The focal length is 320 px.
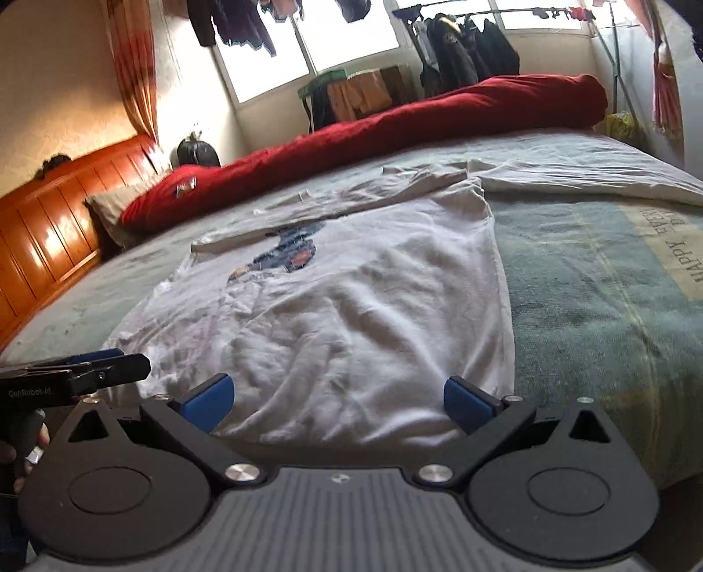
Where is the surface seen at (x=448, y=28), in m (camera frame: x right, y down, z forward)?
(0.598, -1.490, 1.251)

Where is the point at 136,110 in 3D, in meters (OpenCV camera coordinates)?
(-1.276, -1.191, 1.491)

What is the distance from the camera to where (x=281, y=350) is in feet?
0.74

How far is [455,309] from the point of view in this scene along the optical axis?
20.2 centimetres

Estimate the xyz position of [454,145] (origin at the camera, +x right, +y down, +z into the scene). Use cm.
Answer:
(26.9, -36.3, 67.4)

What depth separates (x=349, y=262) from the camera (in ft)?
0.95

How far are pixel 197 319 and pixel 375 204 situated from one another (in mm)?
259

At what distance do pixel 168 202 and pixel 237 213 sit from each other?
559 millimetres

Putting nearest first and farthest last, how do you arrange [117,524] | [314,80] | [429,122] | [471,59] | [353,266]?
[117,524], [353,266], [429,122], [471,59], [314,80]

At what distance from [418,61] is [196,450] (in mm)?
2762

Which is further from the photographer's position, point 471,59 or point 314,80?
point 314,80

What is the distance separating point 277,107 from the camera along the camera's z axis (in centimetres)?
259.4

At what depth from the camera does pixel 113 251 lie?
1307 millimetres

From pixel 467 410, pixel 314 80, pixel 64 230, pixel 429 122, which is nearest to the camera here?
pixel 467 410

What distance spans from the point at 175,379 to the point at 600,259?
0.34 meters

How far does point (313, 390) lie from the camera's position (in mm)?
188

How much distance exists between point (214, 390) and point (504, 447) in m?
0.10

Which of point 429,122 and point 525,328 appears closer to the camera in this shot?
point 525,328

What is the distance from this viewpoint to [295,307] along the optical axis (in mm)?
257

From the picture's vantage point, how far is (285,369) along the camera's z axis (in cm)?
21.1

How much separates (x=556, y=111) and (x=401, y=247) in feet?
2.69

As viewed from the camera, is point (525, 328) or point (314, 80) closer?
point (525, 328)

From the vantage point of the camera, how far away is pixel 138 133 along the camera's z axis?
5.190 ft
